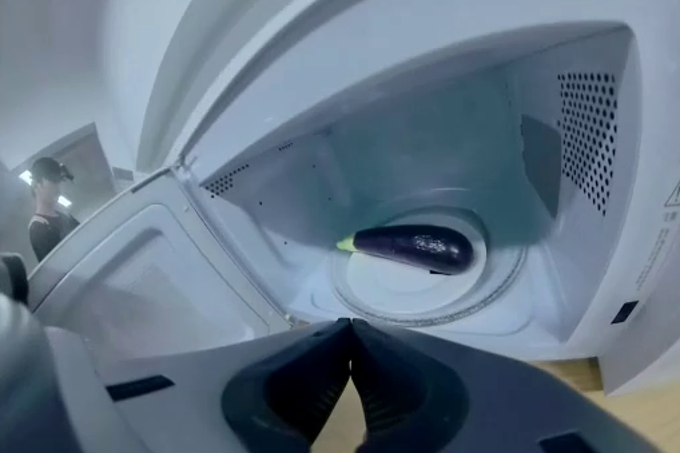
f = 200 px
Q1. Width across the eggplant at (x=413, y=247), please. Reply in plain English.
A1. The real-world width of the eggplant at (x=413, y=247) is close to 0.041m.

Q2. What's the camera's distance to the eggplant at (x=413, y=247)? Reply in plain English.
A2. The picture puts the eggplant at (x=413, y=247) at a depth of 0.199m.

